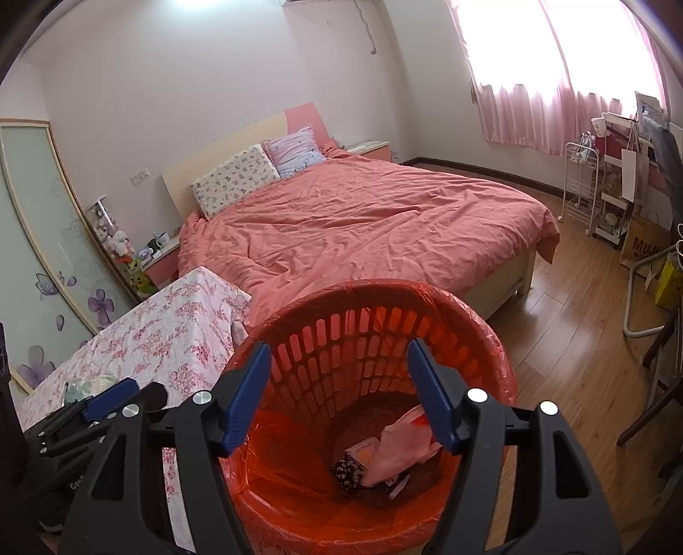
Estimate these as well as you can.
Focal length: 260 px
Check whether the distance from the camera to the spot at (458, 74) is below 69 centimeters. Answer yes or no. No.
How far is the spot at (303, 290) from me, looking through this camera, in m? 0.729 meters.
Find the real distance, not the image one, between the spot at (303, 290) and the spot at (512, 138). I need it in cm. 209.7 centimeters
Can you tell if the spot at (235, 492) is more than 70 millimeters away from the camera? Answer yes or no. Yes.
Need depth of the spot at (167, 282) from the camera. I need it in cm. Maybe 176.7 centimeters.
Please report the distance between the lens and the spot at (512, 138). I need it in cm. The camera is 159.1 centimeters from the spot at (512, 138).
